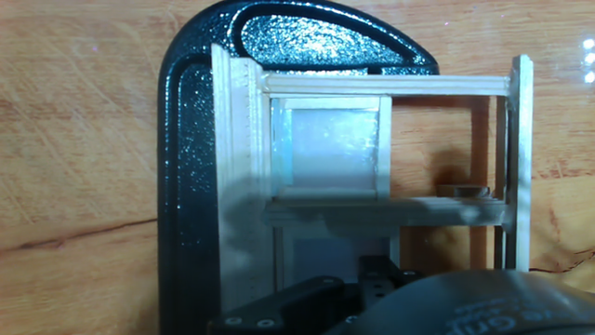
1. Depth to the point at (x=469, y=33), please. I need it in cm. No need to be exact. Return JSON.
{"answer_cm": 23}
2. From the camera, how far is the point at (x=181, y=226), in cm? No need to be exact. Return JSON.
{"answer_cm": 21}
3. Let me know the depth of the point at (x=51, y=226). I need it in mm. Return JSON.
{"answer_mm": 225}
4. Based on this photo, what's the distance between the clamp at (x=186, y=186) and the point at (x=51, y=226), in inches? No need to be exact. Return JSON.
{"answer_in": 3}
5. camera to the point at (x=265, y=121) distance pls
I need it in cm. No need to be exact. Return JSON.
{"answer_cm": 20}
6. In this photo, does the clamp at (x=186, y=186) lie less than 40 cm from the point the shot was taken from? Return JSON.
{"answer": true}
